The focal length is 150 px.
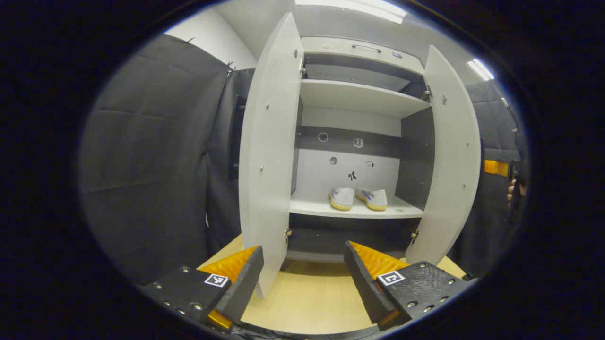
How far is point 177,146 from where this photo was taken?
640 mm

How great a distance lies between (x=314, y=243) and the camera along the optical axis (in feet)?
1.781

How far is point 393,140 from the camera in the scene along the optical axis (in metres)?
0.645

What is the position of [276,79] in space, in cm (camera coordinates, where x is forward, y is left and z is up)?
(20.9, 4.3, 17.8)

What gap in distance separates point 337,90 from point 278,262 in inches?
25.58

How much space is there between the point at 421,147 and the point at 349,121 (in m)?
0.365

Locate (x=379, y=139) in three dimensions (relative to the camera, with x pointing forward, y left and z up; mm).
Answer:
(657, -379, 180)

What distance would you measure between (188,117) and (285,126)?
0.796 m

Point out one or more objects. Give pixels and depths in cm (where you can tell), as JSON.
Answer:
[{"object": "pale wooden floor", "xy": [307, 302]}, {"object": "shoe cabinet", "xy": [359, 141], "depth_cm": 67.4}]

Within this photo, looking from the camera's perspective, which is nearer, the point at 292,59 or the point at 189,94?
the point at 292,59

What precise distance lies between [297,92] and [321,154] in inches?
15.16

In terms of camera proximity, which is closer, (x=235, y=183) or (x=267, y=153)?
(x=267, y=153)

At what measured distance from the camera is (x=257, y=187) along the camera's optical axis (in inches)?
8.11

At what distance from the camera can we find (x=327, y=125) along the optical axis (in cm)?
68.4

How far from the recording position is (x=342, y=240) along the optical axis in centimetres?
56.7

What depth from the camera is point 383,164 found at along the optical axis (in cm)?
67.1

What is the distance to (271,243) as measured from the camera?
28.9cm
